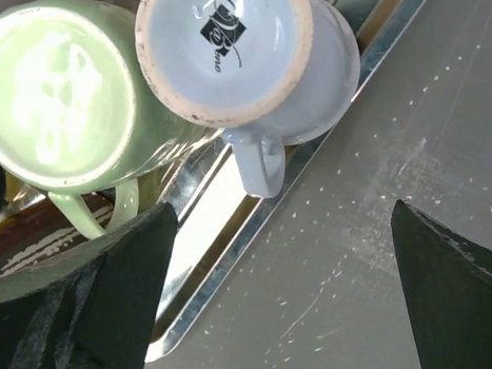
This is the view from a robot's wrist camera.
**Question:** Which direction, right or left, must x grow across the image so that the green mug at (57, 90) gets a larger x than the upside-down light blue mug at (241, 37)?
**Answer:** left

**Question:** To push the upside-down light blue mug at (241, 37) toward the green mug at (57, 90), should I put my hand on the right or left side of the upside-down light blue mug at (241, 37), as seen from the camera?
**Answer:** right

